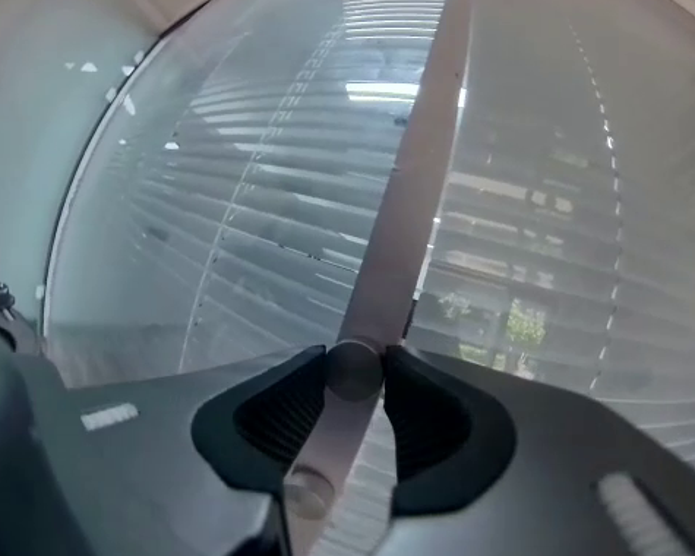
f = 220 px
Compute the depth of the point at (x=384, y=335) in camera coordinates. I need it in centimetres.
Around 10.7 centimetres
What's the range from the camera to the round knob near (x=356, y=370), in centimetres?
Around 10.5 centimetres
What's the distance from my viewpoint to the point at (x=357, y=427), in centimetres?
Around 11.2 centimetres
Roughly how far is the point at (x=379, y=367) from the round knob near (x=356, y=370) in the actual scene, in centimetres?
Around 1.1 centimetres
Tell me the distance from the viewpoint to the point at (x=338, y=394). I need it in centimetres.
Around 10.8 centimetres
